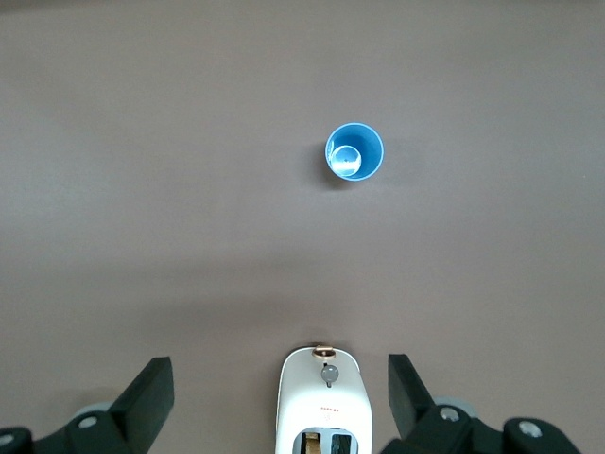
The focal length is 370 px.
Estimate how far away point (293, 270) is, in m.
0.637
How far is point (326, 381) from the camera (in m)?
0.504
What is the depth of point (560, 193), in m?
0.631
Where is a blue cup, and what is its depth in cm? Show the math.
Pixel: (354, 147)
Edge pixels: (325, 152), (383, 152)
Size in the image = 383 - 325 = 58 px
Physical size: about 9.1 cm
Distance from the camera = focal length * physical size / size in the image = 370 * 9.1 / 58 = 58.1 cm
